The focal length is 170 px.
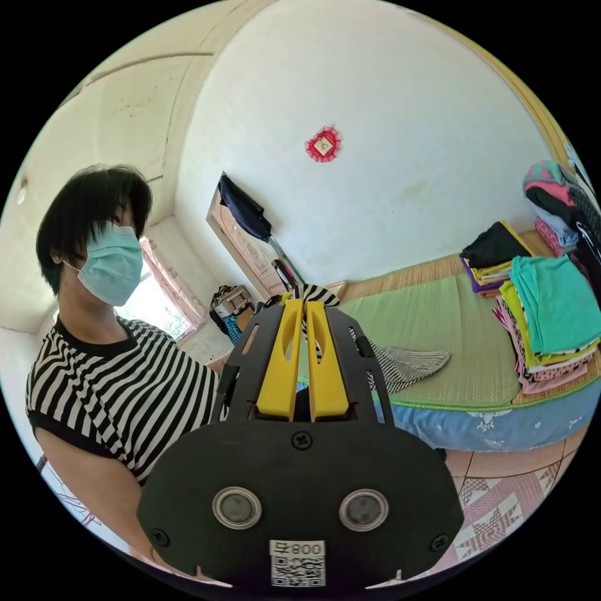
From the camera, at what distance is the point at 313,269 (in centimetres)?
196.2

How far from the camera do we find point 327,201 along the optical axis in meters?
1.354

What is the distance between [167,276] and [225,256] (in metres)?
1.510

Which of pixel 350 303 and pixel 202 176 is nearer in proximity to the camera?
pixel 350 303

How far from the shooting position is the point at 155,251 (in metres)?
2.968

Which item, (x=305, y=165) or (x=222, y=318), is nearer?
(x=305, y=165)

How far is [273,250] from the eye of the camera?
2.109m

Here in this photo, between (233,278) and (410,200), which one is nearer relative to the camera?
(410,200)

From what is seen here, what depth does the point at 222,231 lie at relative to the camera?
9.003ft

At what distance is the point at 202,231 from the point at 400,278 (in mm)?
3437

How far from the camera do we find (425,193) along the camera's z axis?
0.869m

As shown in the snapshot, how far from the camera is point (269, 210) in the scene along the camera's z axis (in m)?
1.782

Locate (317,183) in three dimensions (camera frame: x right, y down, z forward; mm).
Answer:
(132, -1032, 1296)

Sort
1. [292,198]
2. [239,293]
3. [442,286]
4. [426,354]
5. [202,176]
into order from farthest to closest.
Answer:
[239,293] → [202,176] → [292,198] → [442,286] → [426,354]

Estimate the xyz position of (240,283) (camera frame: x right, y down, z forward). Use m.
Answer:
(-1.176, -0.394, 3.246)

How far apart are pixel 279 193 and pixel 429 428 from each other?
6.642 feet

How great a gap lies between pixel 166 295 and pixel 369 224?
3.877 metres

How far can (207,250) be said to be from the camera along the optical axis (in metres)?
3.281

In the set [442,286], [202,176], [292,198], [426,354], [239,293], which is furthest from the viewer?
[239,293]

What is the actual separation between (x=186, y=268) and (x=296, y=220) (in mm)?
3081

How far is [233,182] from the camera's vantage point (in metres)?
1.766

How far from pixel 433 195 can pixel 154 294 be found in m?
4.597

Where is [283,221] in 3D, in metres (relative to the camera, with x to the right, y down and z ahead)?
(-0.192, -0.895, 1.766)
